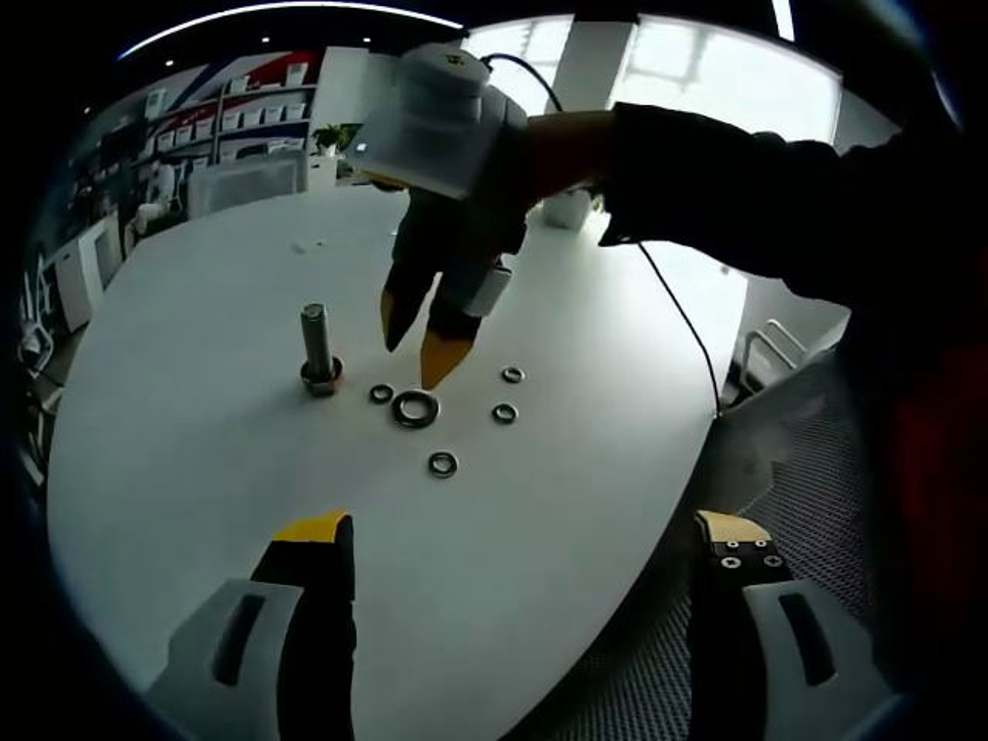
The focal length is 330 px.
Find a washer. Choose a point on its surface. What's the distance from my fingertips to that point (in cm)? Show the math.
Where the fingertips would meet: pixel (520, 532), depth ≈ 11.6 cm
Washer: pixel (403, 417), depth ≈ 22.3 cm
Ahead = object depth - fingertip depth = 22.3 - 11.6 = 10.7 cm
Right of the fingertips ≈ -8.0 cm
Down from the fingertips ≈ -3.2 cm
Distance = sqrt(ahead^2 + right^2 + down^2) = sqrt(10.7^2 + (-8.0)^2 + (-3.2)^2) = 13.7 cm
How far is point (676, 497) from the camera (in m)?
0.23
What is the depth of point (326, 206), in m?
0.65
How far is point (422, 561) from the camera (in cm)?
15.2
